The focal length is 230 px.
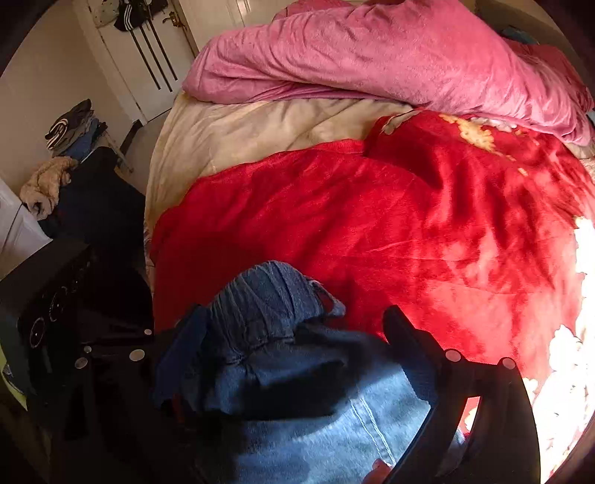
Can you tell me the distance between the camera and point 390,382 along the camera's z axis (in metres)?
0.082

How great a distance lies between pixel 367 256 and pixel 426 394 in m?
0.100

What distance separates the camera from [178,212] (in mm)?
201

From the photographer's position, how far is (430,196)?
155mm

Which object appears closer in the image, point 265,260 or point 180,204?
point 265,260

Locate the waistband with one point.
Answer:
(268, 298)

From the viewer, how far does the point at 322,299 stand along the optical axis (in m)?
0.104

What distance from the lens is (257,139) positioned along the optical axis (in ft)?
0.862

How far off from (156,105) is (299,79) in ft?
8.392

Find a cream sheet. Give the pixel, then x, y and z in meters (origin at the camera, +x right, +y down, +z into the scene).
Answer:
(242, 130), at (-0.071, -0.155, 0.276)

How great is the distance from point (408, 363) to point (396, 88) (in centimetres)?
31.0

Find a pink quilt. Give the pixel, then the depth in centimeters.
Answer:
(372, 56), 19.3 centimeters

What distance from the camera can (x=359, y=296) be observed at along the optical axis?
135 millimetres

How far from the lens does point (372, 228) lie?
0.514ft

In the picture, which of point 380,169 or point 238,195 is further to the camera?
point 238,195

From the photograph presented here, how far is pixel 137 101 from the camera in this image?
5.469ft

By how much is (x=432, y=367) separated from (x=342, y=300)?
0.076 metres

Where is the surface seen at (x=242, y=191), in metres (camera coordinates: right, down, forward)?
(-0.049, -0.051, 0.208)

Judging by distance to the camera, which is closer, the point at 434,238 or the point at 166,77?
the point at 434,238

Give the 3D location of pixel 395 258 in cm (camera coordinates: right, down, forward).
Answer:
(6.9, 0.9, 14.5)
